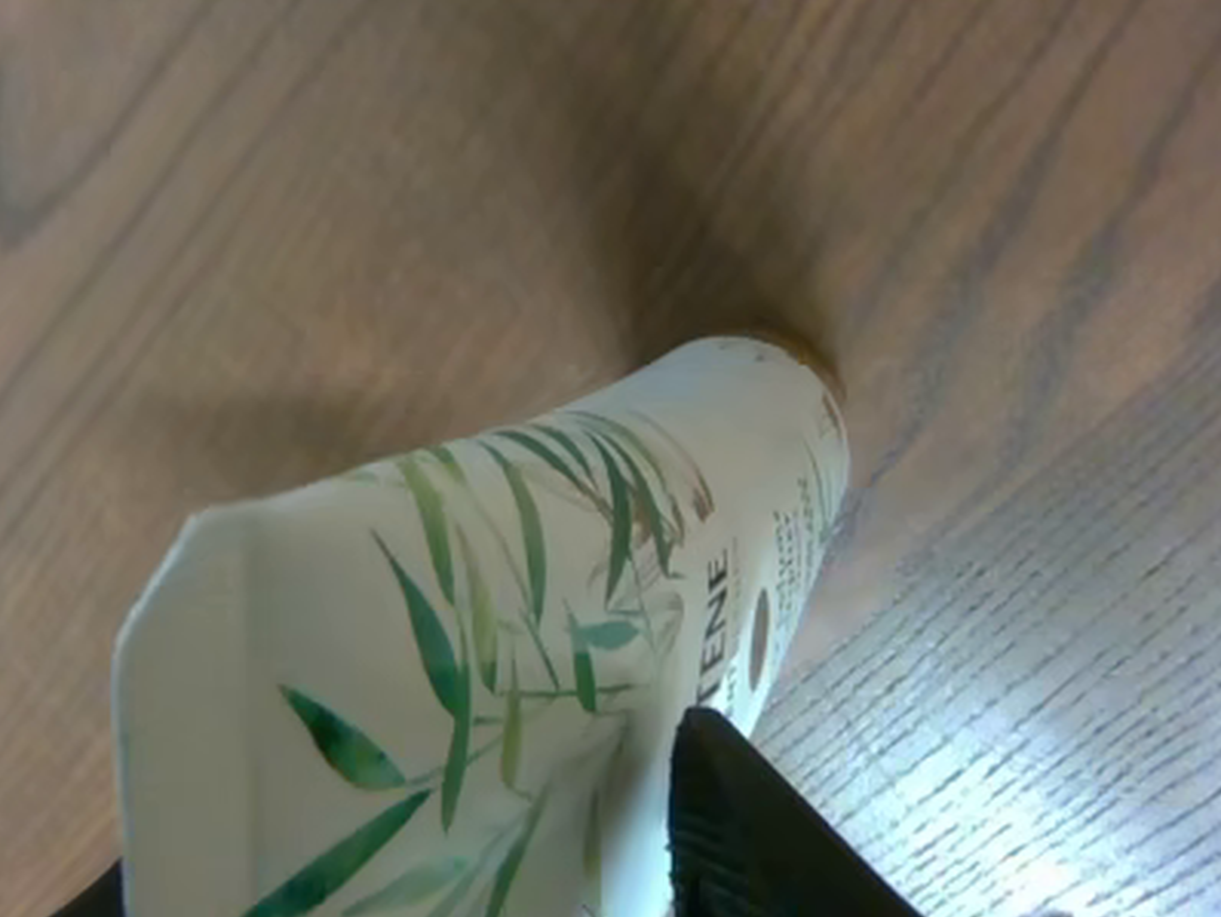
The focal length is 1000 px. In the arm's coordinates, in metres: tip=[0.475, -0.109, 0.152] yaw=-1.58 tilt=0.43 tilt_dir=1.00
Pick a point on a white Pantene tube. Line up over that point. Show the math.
White Pantene tube: at (308, 697)
Going straight down, the gripper lands at: (740, 441)
Offset right in the image ≈ 0.000 m
Offset up in the image ≈ 0.024 m (measured parallel to the ground, though from here the point appears below the landing spot)
Image right, in the arm's axes = (cos(yaw), sin(yaw)) = (cos(-1.58), sin(-1.58)) = (-0.009, -1.000)
Image up, in the arm's axes = (-sin(yaw), cos(yaw)) = (1.000, -0.009)
Move = offset right · image right + offset up · image up = 0.000 · (-0.009, -1.000) + 0.024 · (1.000, -0.009) = (0.024, 0.000) m
New position = tip + move = (0.475, -0.109) + (0.024, 0.000) = (0.499, -0.109) m
Length of the move = √(0.024² + 0.000²) = 0.024 m
Lined up before moving (within 0.02 m)? 0.024 ≥ 0.02, so no
